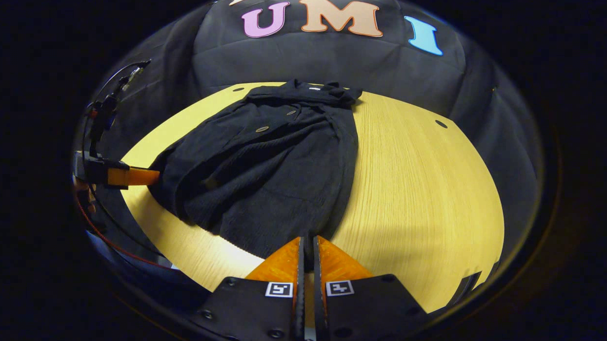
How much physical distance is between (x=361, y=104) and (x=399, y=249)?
428 millimetres

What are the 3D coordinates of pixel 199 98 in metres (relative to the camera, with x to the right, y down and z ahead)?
(-0.713, -0.591, 0.836)

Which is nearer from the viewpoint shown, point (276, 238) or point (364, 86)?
point (276, 238)

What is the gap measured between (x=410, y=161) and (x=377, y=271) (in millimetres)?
198

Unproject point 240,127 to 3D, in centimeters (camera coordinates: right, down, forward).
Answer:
(-11.5, -9.2, 27.1)

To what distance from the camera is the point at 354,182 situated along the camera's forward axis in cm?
18.8

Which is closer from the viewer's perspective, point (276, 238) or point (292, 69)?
point (276, 238)

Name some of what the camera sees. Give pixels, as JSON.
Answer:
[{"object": "black cloth wall", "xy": [336, 63]}]

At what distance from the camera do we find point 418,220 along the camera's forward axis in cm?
14.2

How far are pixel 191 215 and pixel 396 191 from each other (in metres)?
0.23

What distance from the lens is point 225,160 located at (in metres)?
0.16

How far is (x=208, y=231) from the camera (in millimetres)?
134

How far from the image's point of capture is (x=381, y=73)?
0.52 meters

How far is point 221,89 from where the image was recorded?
2.456 ft

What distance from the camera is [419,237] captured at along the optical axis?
12.6cm

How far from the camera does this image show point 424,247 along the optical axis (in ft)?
0.38

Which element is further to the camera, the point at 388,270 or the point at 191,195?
the point at 191,195

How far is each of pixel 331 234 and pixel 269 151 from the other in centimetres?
13.5
